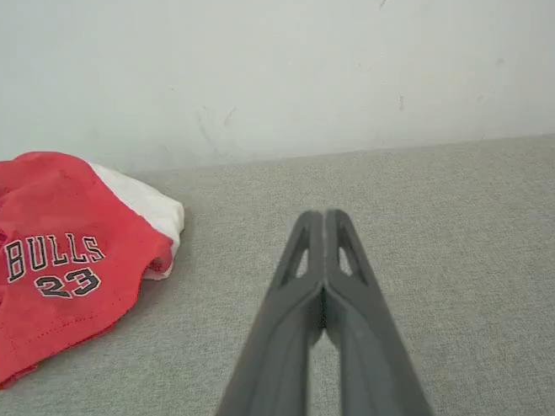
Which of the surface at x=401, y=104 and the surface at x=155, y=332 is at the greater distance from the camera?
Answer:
The surface at x=401, y=104.
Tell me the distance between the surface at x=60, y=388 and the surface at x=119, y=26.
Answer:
38.8 cm.
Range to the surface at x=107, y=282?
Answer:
29.9 cm.
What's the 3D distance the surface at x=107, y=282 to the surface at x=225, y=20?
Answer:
32.0 cm.
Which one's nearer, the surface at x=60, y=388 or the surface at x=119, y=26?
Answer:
The surface at x=60, y=388.
